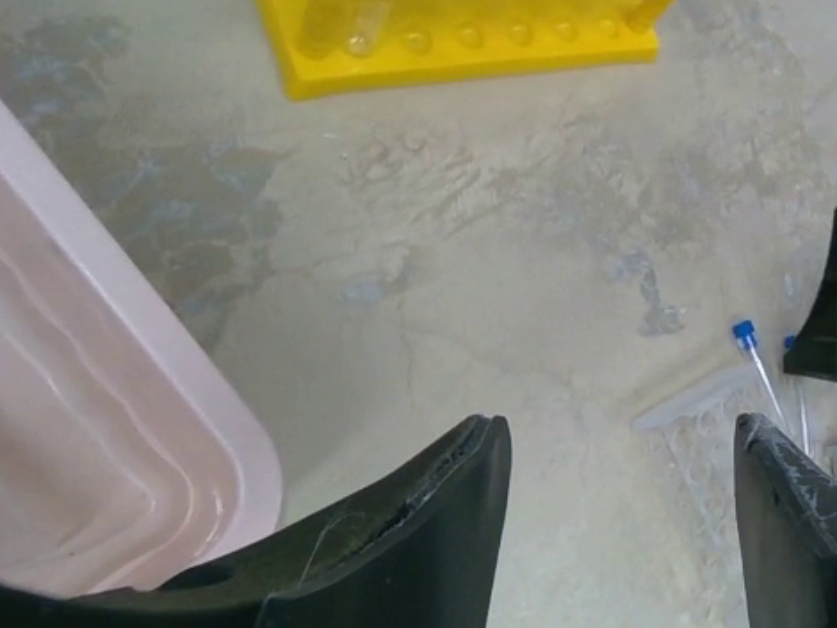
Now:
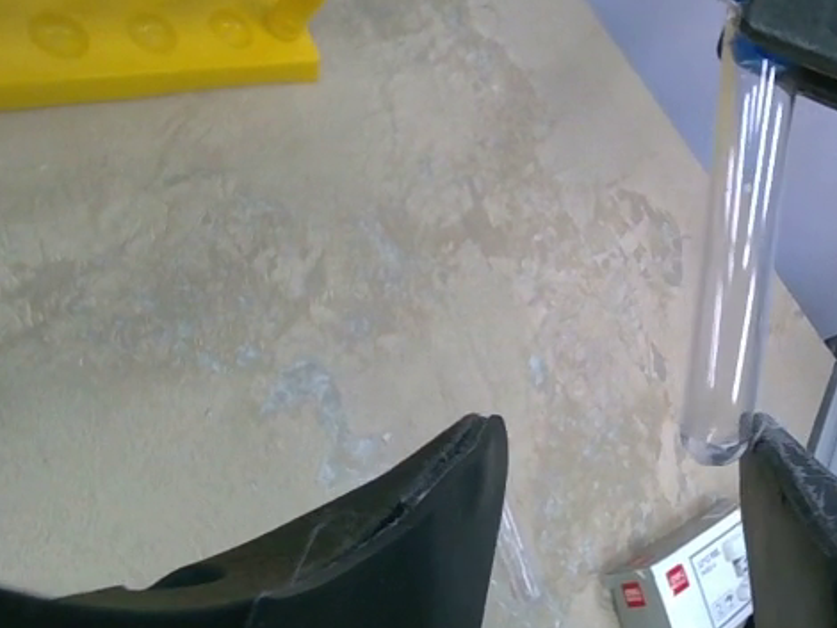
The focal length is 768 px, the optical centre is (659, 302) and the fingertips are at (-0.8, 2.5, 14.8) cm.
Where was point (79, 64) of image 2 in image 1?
[528, 49]
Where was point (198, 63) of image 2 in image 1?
[586, 48]
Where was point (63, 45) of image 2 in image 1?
[520, 37]
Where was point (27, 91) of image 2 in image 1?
[501, 65]
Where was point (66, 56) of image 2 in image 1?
[522, 44]
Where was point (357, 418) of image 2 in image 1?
[665, 294]
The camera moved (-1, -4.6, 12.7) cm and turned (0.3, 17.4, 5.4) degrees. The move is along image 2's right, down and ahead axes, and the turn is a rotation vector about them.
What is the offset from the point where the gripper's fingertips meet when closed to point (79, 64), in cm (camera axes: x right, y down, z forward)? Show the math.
In image 1: (528, 49)
Lens distortion: small
With the camera's turn undone = (528, 49) rotated by (-0.3, -17.4, -5.4) degrees = (240, 52)
Shift in x = 240 - 79 = 161 px
Pixels from centre = 240 - 659 = -419 px
Depth = (focal length * move right - pixels from centre * move ahead) / shift = (768 * (-1) - (-419) * 12.7) / 161 = (-768 - (-5321.3)) / 161 = 4553.3 / 161 = 28.3 cm
Right of the camera: about -21.7 cm
Down from the camera: about -8.9 cm
Offset = (right, down, depth) - fingertips = (-21.7, -8.9, 28.3) - (-0.8, 2.5, 14.8) = (-20.9, -11.4, 13.5) cm
If I closed now, would that point be between the fingertips? no
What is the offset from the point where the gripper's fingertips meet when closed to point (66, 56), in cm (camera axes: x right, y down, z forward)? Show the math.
In image 1: (522, 44)
Lens distortion: small
With the camera's turn undone = (522, 44) rotated by (-0.3, -17.4, -5.4) degrees = (232, 46)
Shift in x = 232 - 66 = 166 px
Pixels from centre = 232 - 659 = -427 px
Depth = (focal length * move right - pixels from centre * move ahead) / shift = (768 * (-1) - (-427) * 12.7) / 166 = (-768 - (-5422.9)) / 166 = 4654.9 / 166 = 28.0 cm
Right of the camera: about -22.0 cm
Down from the camera: about -9.1 cm
Offset = (right, down, depth) - fingertips = (-22.0, -9.1, 28.0) - (-0.8, 2.5, 14.8) = (-21.2, -11.6, 13.2) cm
If I closed now, would that point be between the fingertips? no
